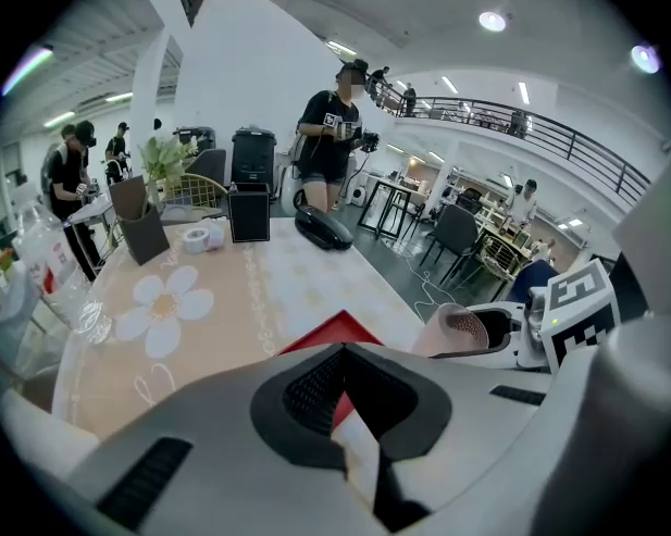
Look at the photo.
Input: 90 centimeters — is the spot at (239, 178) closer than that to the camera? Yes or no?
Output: no
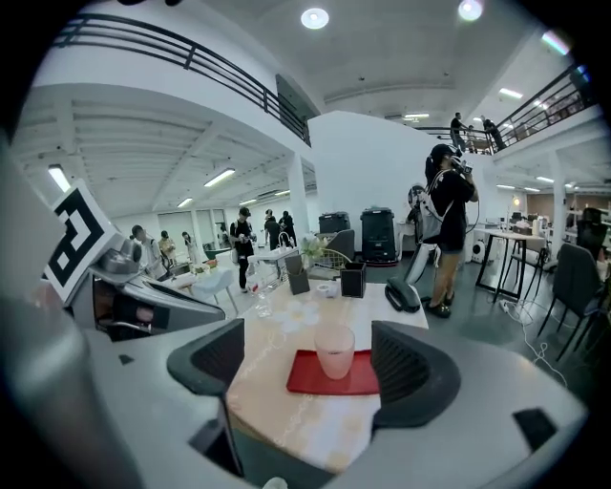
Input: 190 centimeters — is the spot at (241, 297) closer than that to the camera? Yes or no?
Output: no
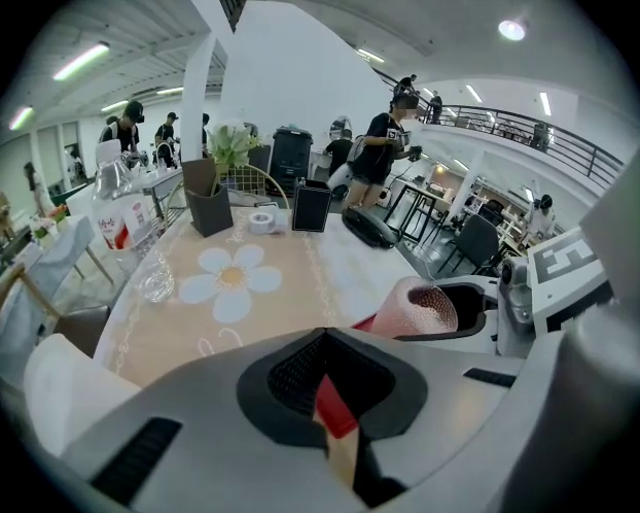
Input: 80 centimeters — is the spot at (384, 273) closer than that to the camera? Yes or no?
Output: yes
